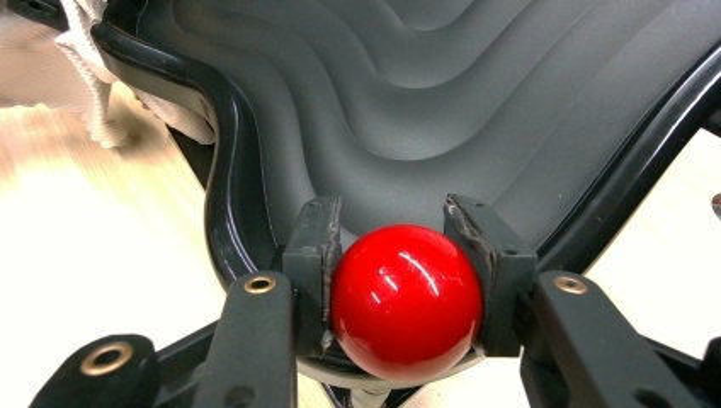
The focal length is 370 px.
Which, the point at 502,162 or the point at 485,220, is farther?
the point at 502,162

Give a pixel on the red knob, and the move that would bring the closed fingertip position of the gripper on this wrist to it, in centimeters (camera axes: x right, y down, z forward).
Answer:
[405,298], offset (0.0, 1.2, -4.1)

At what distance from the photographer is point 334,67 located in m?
0.18

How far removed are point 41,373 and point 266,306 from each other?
0.686ft

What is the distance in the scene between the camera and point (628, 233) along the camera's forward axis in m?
0.26

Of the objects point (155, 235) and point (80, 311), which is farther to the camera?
point (155, 235)

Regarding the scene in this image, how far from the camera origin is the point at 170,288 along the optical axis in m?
0.22

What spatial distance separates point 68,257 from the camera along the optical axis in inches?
9.02

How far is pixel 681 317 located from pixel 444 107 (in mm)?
207

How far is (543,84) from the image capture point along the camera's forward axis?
151mm

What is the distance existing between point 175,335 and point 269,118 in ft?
0.43

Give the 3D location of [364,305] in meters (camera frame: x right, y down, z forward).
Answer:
(0.001, 0.020, 0.073)

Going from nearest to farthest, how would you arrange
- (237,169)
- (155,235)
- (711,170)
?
(237,169) → (155,235) → (711,170)

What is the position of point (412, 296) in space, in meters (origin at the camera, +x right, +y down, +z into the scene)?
(0.010, 0.018, 0.072)

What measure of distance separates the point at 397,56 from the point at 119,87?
0.28m

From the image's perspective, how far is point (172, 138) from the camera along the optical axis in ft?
0.97

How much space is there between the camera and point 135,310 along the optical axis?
0.21m

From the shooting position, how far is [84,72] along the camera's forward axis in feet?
0.78
